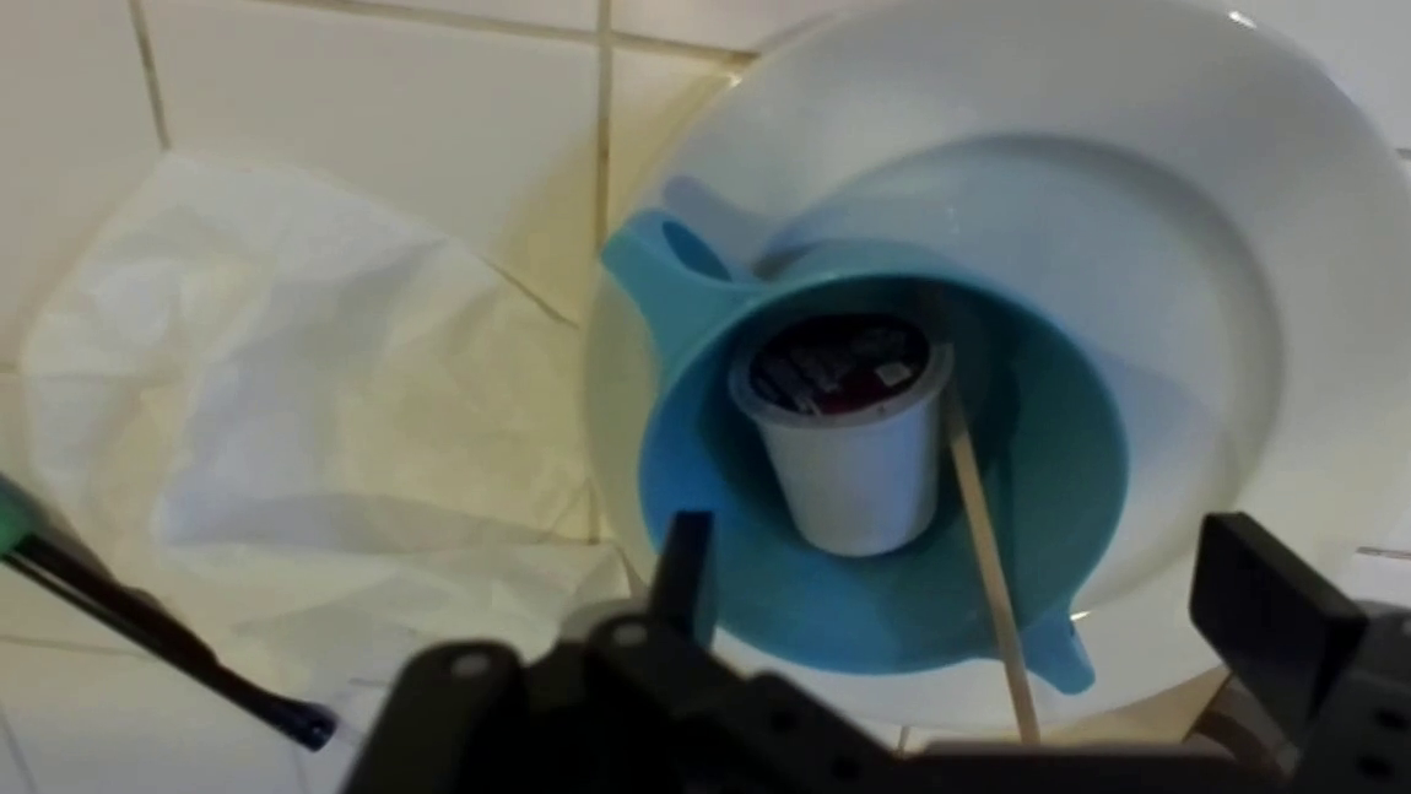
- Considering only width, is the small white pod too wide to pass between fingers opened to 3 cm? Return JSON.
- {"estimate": true}
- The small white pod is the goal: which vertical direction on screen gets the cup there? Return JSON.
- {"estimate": "up"}
